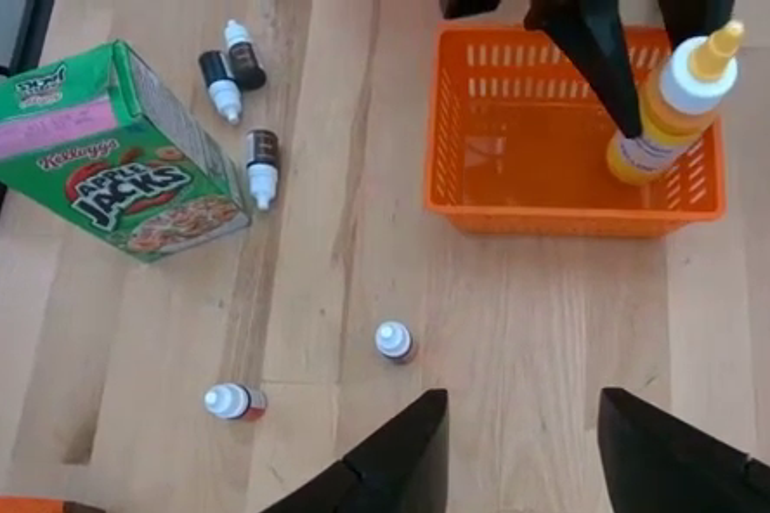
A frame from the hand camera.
Pushing the green cereal box at [80, 130] leftward: does that bring it nearer the image centre?
Options: yes | no
Answer: no
Splitting the photo into two halves along a vertical line through the gripper, is the yellow squeeze bottle at [685, 87] missing from the right or left part?
Options: left | right
Answer: left
If the arm reached for the image centre instead of the green cereal box at [80, 130], which way would it be off from the green cereal box at [80, 130], right or left?
Options: right | left
Answer: right
If the gripper moved right, as seen from its wrist camera, would that carry it toward the yellow squeeze bottle at [685, 87]?
Options: yes | no
Answer: yes
